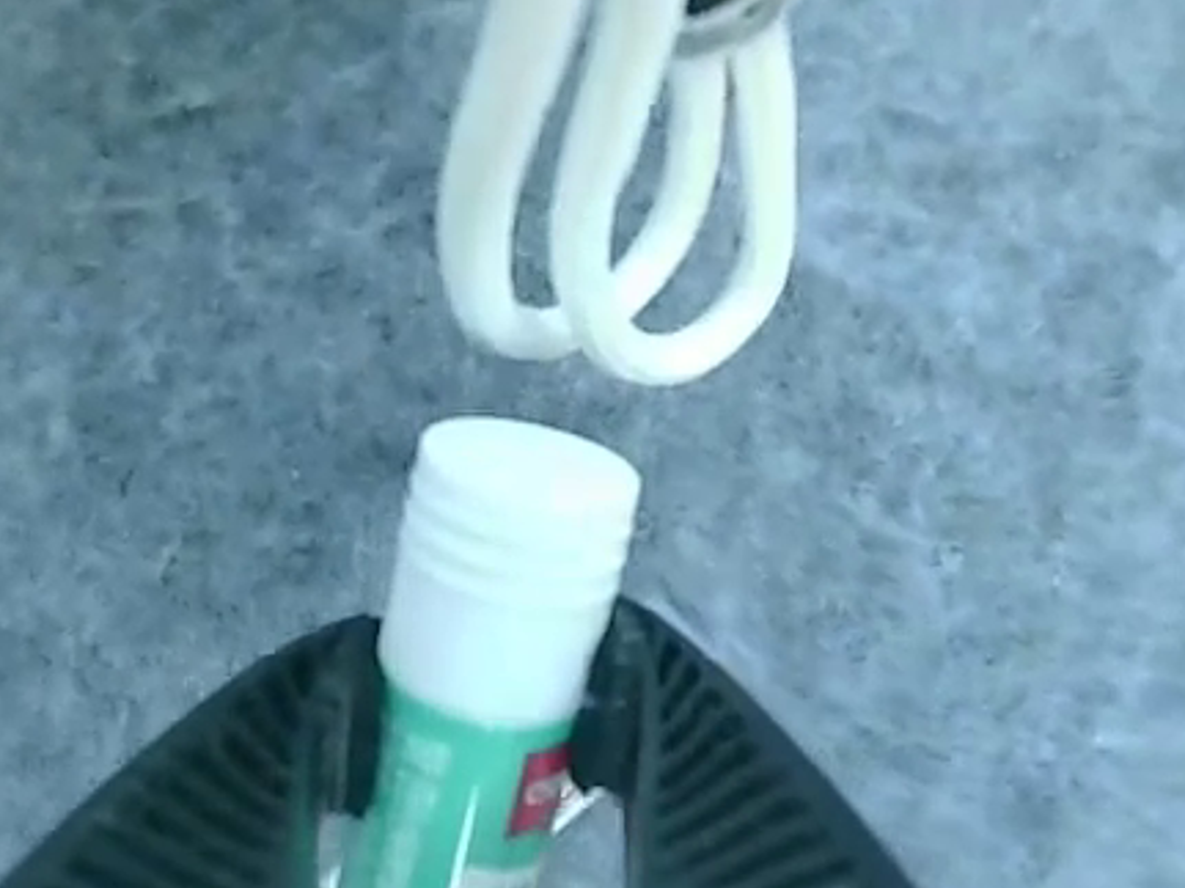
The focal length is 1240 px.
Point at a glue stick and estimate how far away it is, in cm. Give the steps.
Location: (523, 509)
Edges: (383, 740), (566, 776)
Span in the image = sqrt((566 - 383)^2 + (776 - 740)^2) = 187 px
Real span: about 1.8 cm
Distance = focal length * real span / span in the image = 1240 * 1.8 / 187 = 11.9 cm
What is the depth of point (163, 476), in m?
0.191
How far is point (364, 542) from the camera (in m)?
0.185
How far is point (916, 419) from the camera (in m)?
0.169
